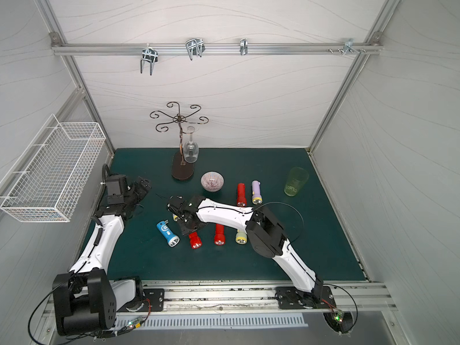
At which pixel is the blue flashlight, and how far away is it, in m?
(172, 240), 0.854 m
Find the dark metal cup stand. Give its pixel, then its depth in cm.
(181, 120), 92.1 cm
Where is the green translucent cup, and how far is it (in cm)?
(298, 175), 98.4 cm
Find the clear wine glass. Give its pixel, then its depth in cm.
(190, 148), 90.8 cm
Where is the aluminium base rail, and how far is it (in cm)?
(352, 299), 68.1 cm
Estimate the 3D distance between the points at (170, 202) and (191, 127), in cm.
31.7
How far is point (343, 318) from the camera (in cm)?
72.8
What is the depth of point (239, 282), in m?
0.818
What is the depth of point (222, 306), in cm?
74.2
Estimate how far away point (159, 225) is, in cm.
90.7
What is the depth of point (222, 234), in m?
0.879
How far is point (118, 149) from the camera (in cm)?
125.7
